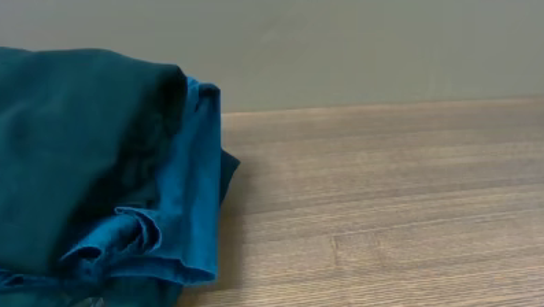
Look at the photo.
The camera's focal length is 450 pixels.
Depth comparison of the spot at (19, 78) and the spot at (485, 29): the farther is the spot at (485, 29).
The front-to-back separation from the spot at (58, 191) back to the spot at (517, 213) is 4.4 inches.
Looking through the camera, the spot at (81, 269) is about 10.7 inches away.
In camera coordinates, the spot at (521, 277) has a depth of 12.6 inches.
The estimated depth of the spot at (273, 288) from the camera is 13.2 inches.
